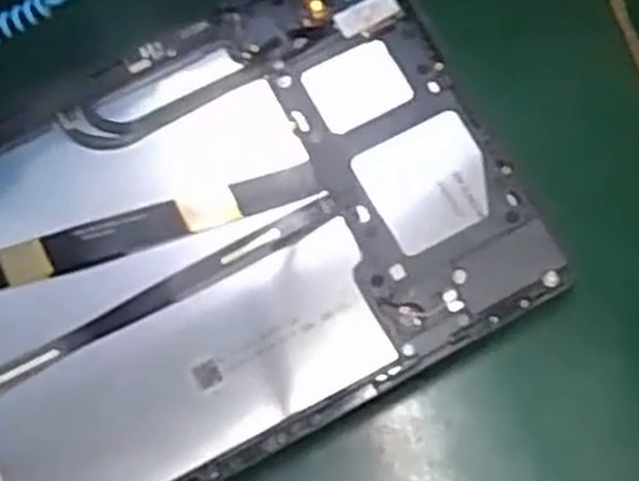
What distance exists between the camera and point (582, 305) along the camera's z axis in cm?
33.3

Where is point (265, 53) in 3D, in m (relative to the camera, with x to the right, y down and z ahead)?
(-0.018, -0.067, 0.337)

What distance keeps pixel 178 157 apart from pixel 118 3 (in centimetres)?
6.5

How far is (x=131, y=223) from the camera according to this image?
324 mm

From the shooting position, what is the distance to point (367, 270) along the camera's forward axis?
308 millimetres

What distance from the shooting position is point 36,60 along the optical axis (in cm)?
38.7

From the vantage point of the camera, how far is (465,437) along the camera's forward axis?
0.310m

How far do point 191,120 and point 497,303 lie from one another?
0.159 metres

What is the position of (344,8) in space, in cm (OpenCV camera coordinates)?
(1.0, -8.5, 33.9)

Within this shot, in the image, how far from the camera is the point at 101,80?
34.3cm

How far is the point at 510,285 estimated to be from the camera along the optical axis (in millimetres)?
297

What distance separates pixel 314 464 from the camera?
31.6 cm

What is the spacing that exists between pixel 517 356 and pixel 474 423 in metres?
0.029

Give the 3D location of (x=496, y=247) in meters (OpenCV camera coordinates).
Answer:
(0.059, 0.002, 0.300)

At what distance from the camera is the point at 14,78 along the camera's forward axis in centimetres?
38.8
